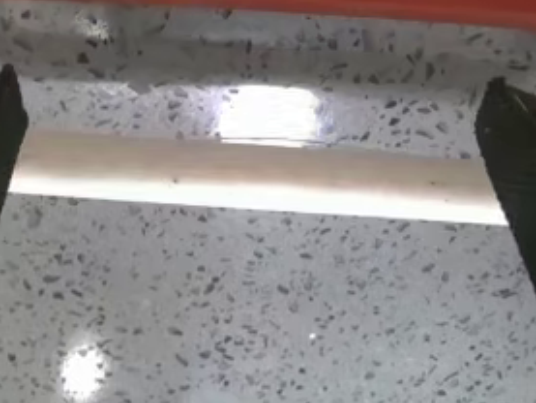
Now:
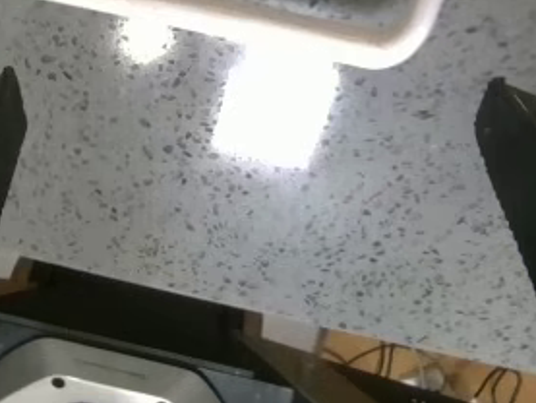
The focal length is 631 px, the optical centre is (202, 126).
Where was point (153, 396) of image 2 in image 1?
out of view
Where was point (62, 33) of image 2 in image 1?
[66, 251]
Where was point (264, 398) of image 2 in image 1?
out of view
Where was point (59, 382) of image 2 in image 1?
out of view
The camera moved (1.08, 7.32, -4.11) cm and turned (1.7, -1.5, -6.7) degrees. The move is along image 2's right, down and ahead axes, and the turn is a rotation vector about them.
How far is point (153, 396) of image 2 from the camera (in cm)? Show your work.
Match in image 1: out of view, so can't triangulate
Depth by eye ≈ 35.0 cm
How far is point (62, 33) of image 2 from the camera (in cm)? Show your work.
Match in image 1: (66, 251)
Lens distortion: small
Corrected for the turn = (66, 251) rotated by (-1.7, 1.5, 6.7) degrees = (68, 254)
Parallax in y = 254 − 33 = 221 px
Pixels from centre = 254 − 126 = 128 px
Depth = (focal length × move down − pixels from centre × move ahead) ÷ parallax = (631 × 7.32 − 128 × (-4.11)) ÷ 221 = (4618.92 − (-526.08)) ÷ 221 = 5145 ÷ 221 = 23.3 cm
